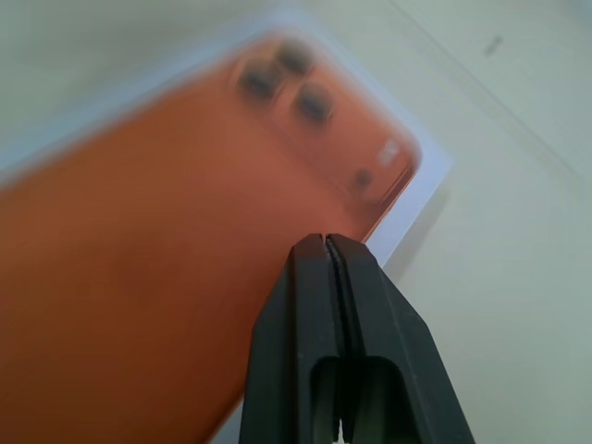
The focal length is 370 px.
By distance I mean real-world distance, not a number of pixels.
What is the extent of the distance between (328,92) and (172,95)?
0.191 feet

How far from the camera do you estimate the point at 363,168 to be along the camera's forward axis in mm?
128

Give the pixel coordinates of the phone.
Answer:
(139, 269)

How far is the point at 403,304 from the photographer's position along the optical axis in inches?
2.72

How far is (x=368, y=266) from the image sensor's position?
74mm

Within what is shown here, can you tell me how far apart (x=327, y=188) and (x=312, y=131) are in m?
0.023

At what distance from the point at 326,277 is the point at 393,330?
0.016 m

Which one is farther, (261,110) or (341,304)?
(261,110)

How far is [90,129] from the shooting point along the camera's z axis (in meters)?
0.101

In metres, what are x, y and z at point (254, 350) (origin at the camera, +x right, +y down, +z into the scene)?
(-0.006, 0.021, 0.061)

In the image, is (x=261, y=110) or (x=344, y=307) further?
(x=261, y=110)

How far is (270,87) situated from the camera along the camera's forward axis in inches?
5.26

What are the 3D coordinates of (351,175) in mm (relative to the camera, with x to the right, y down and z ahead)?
(21, -16, 125)

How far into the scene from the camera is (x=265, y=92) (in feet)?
0.433

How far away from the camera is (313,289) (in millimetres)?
68

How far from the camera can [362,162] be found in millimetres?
129

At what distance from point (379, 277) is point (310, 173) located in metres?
0.057

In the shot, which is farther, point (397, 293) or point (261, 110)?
point (261, 110)
